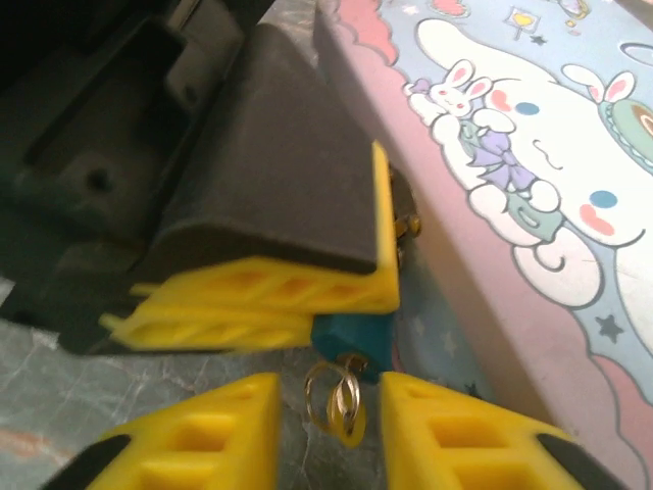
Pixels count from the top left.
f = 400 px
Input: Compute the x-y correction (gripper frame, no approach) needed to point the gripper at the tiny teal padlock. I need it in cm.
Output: 0.5 centimetres right; 1.4 centimetres up
